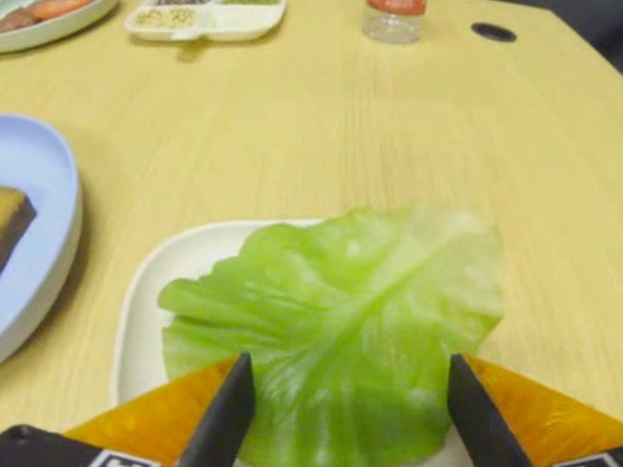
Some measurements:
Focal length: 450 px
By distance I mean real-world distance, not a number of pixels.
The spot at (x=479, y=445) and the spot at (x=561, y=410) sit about 2.5cm from each other.
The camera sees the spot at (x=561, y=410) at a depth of 9.9cm.
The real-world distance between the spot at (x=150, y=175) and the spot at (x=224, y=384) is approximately 17.7cm.
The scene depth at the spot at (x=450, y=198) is 26.3cm.
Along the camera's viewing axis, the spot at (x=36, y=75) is 34.3cm out.
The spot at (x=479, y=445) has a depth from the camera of 10.6cm.
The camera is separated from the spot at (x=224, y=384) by 12.8cm.
